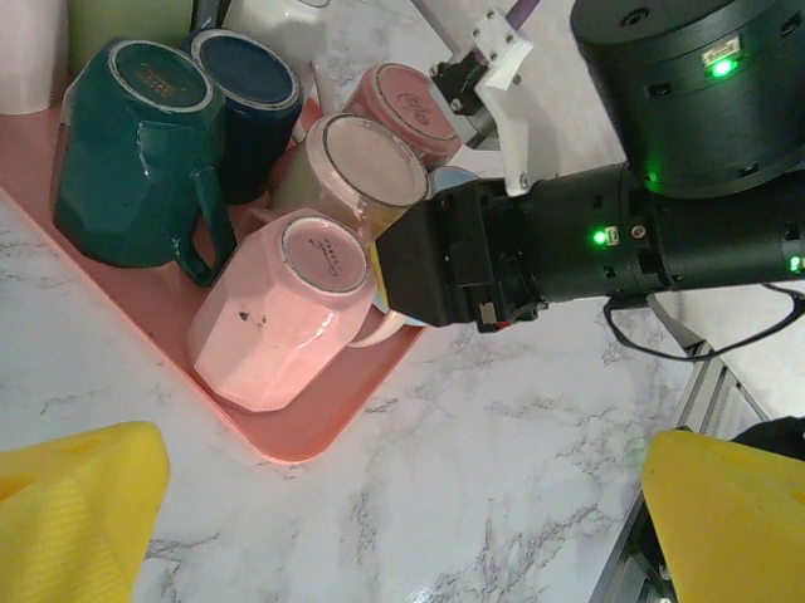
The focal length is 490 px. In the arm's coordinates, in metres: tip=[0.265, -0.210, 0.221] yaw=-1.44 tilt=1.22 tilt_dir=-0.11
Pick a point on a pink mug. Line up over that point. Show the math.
Pink mug: pixel (283, 314)
Going straight down, the gripper lands at: (178, 570)
Gap right in the picture ≈ 0.002 m
Gap up in the picture ≈ 0.097 m
Picture right, in the arm's axes = (cos(yaw), sin(yaw)) = (cos(-1.44), sin(-1.44)) = (0.130, -0.991)
Picture up, in the arm's axes = (-sin(yaw), cos(yaw)) = (0.991, 0.130)
Move = gap right × picture right + gap up × picture up = 0.002 × (0.130, -0.991) + 0.097 × (0.991, 0.130) = (0.096, 0.011) m
Goal = tip + move = (0.265, -0.210) + (0.096, 0.011) = (0.361, -0.199) m
Length of the move = √(0.096² + 0.011²) = 0.097 m
Lined up already (within 0.02 m)? 0.097 ≥ 0.02, so no
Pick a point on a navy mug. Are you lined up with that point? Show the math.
Navy mug: pixel (252, 94)
Going straight down, the gripper lands at: (178, 570)
Gap right in the picture ≈ -0.042 m (measured parallel to the ground, though from here the point appears right of the landing spot)
Gap up in the picture ≈ 0.253 m
Picture right, in the arm's axes = (cos(yaw), sin(yaw)) = (cos(-1.44), sin(-1.44)) = (0.130, -0.991)
Picture up, in the arm's axes = (-sin(yaw), cos(yaw)) = (0.991, 0.130)
Move = gap right × picture right + gap up × picture up = -0.042 × (0.130, -0.991) + 0.253 × (0.991, 0.130) = (0.245, 0.075) m
Goal = tip + move = (0.265, -0.210) + (0.245, 0.075) = (0.510, -0.135) m
Length of the move = √(0.245² + 0.075²) = 0.256 m
Lined up (within 0.02 m)? 0.256 ≥ 0.02, so no
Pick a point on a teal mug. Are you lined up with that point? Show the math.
Teal mug: pixel (132, 151)
Going straight down, the gripper lands at: (178, 570)
Gap right in the picture ≈ -0.085 m
Gap up in the picture ≈ 0.162 m
Picture right, in the arm's axes = (cos(yaw), sin(yaw)) = (cos(-1.44), sin(-1.44)) = (0.130, -0.991)
Picture up, in the arm's axes = (-sin(yaw), cos(yaw)) = (0.991, 0.130)
Move = gap right × picture right + gap up × picture up = -0.085 × (0.130, -0.991) + 0.162 × (0.991, 0.130) = (0.149, 0.105) m
Goal = tip + move = (0.265, -0.210) + (0.149, 0.105) = (0.414, -0.105) m
Length of the move = √(0.149² + 0.105²) = 0.182 m
Lined up (within 0.02 m)? 0.182 ≥ 0.02, so no
